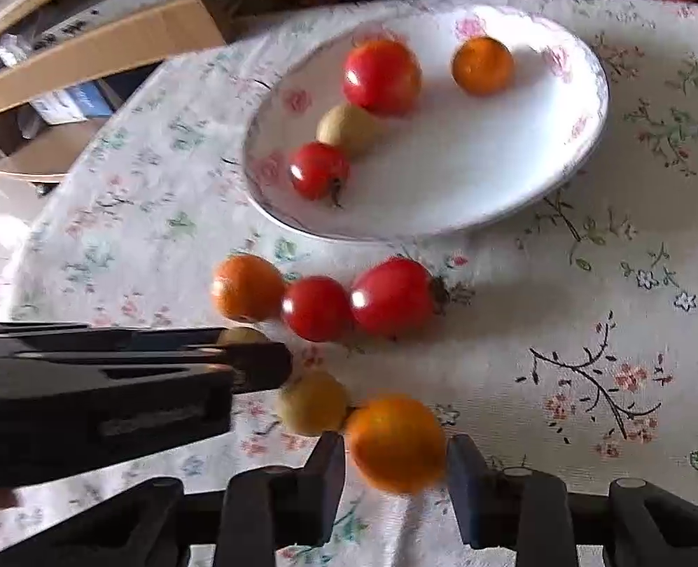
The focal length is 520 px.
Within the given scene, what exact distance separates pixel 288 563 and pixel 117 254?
0.214 metres

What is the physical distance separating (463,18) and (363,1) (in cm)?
18.0

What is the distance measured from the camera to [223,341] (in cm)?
19.2

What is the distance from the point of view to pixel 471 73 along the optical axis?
0.834 ft

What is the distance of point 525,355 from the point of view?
0.191m

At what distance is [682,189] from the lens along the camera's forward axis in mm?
201

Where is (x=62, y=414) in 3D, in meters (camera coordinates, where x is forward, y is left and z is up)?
(0.103, 0.065, -0.028)

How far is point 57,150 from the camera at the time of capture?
760mm

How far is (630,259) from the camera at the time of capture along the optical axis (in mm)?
194

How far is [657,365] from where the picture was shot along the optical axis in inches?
6.60

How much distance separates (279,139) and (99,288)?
14.0 centimetres

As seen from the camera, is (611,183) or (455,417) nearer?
(455,417)

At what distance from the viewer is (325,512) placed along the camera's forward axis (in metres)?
0.097

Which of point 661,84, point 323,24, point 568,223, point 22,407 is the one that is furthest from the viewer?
point 323,24

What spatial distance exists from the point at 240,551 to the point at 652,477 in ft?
0.485

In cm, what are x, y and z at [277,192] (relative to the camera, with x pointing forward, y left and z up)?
(25.1, 3.5, 4.5)

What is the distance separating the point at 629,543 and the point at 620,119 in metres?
0.233

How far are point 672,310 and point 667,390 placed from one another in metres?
0.034

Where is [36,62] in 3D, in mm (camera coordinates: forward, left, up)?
(507, 381, 272)

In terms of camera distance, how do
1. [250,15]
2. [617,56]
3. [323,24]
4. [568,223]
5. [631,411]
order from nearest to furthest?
[631,411] < [568,223] < [617,56] < [323,24] < [250,15]

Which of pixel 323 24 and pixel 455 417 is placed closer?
pixel 455 417

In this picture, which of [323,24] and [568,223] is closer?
[568,223]

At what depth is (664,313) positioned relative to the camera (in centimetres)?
17.7
